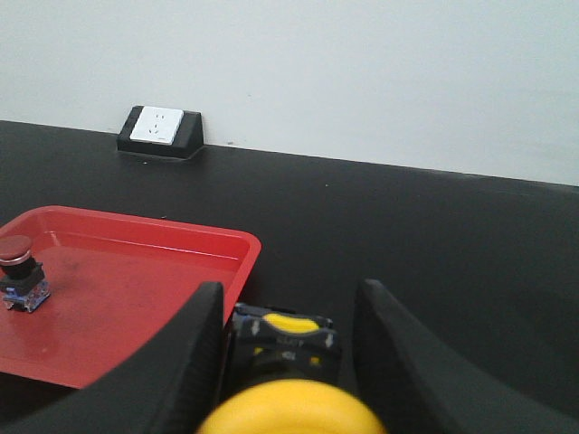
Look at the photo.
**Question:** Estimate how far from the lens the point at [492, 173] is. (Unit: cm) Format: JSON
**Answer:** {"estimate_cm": 85.7}

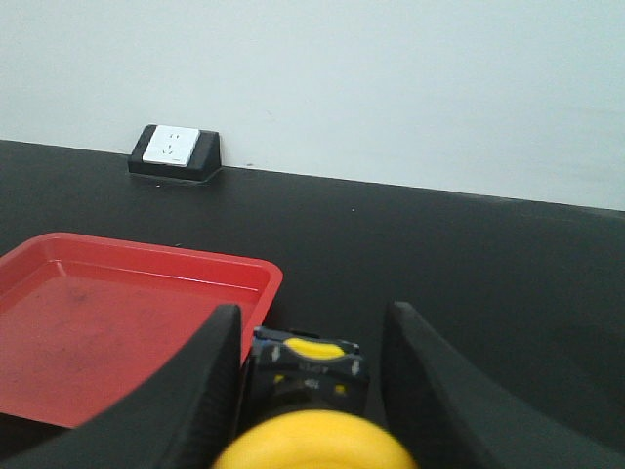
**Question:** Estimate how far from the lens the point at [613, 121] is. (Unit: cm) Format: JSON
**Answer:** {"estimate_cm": 77.7}

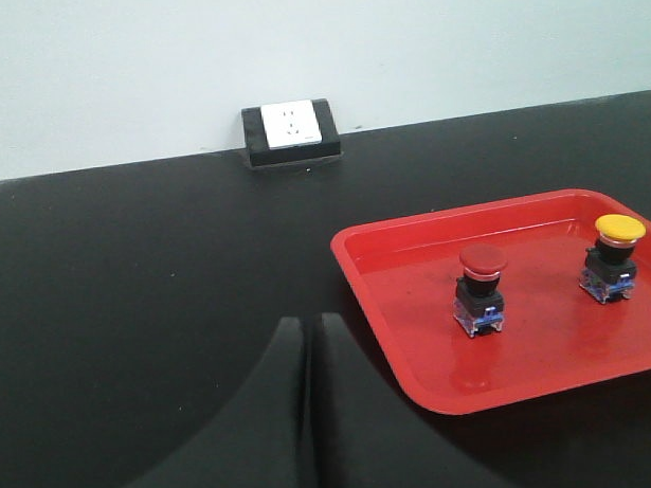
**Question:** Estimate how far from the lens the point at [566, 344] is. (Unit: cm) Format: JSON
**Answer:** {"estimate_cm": 45.7}

